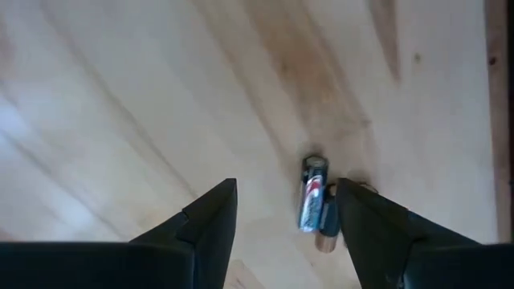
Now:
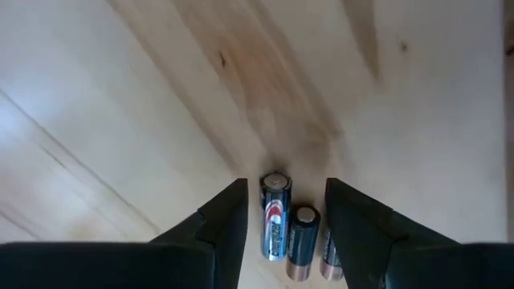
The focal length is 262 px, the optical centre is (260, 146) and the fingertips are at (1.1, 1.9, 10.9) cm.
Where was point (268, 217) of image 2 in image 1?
[309, 190]
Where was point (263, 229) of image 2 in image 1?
[302, 202]
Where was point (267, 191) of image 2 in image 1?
[310, 169]
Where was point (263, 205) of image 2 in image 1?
[305, 181]
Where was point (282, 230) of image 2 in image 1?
[318, 203]
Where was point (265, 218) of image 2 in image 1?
[305, 192]
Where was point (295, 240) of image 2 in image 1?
[328, 213]
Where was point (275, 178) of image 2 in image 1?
[315, 159]
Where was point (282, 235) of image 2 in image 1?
[318, 208]
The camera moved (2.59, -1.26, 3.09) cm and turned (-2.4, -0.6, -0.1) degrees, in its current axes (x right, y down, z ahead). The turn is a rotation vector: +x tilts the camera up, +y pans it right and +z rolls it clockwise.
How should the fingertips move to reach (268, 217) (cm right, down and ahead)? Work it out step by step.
Match in image 1: (309, 190)
Lens distortion: small
Without the rotation = (309, 190) rotated by (2.4, 0.6, 0.1) degrees = (311, 179)
Parallax in x = 311 − 268 = 43 px
Pixels from centre = 311 − 260 = 51 px
Depth = (focal length × move right − pixels from centre × move ahead) / parallax = (262 × 2.59 − 51 × 3.09) / 43 = (678.58 − 157.59) / 43 = 520.99 / 43 = 12.1 cm
Right of the camera = (x − centre x) × depth / focal length = (268 − 260) × 12.1 / 262 = 0.4 cm
Down from the camera = (y − centre y) × depth / focal length = (217 − 146) × 12.1 / 262 = 3.3 cm
Offset = (right, down, depth) − fingertips = (0.4, 3.3, 12.1) − (1.1, 1.9, 10.9) = (-0.7, 1.4, 1.2) cm
Between the fingers? maybe
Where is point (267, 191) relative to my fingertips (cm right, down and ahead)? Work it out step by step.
Match in image 1: (310, 169)
Lens distortion: small
Without the rotation = (310, 169) rotated by (2.4, 0.6, 0.1) degrees = (313, 158)
Parallax in x = 313 − 267 = 46 px
Pixels from centre = 313 − 260 = 53 px
Depth = (focal length × move right − pixels from centre × move ahead) / parallax = (262 × 2.59 − 53 × 3.09) / 46 = (678.58 − 163.77) / 46 = 514.81 / 46 = 11.2 cm
Right of the camera = (x − centre x) × depth / focal length = (267 − 260) × 11.2 / 262 = 0.3 cm
Down from the camera = (y − centre y) × depth / focal length = (191 − 146) × 11.2 / 262 = 1.9 cm
Offset = (right, down, depth) − fingertips = (0.3, 1.9, 11.2) − (1.1, 1.9, 10.9) = (-0.8, 0.0, 0.3) cm
Between the fingers? yes
